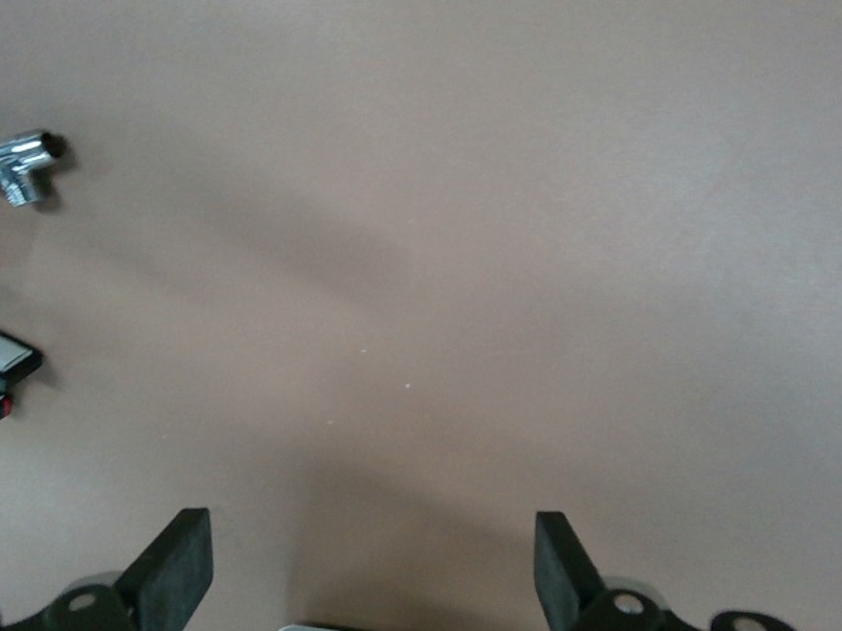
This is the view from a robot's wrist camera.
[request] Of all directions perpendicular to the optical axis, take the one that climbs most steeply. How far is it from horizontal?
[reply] approx. 19°
